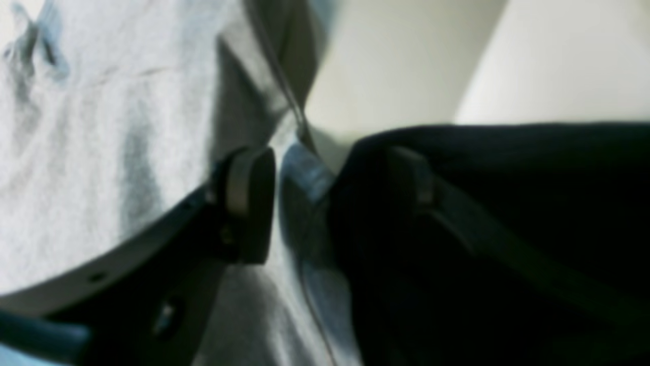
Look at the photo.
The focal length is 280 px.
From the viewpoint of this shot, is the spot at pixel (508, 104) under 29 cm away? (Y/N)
Y

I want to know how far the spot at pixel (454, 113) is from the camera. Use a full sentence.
In this image, the depth of the spot at pixel (454, 113) is roughly 13.6 cm.

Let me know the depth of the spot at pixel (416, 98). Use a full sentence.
From where the picture was taken, the spot at pixel (416, 98) is about 14.1 cm away.

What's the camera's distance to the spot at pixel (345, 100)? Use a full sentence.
The spot at pixel (345, 100) has a depth from the camera of 14.9 cm.

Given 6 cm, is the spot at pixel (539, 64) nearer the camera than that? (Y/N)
N

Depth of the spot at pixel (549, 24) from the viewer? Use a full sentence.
In camera coordinates, the spot at pixel (549, 24) has a depth of 12.8 cm.

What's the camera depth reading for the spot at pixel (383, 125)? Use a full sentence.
The camera is separated from the spot at pixel (383, 125) by 14.4 cm.

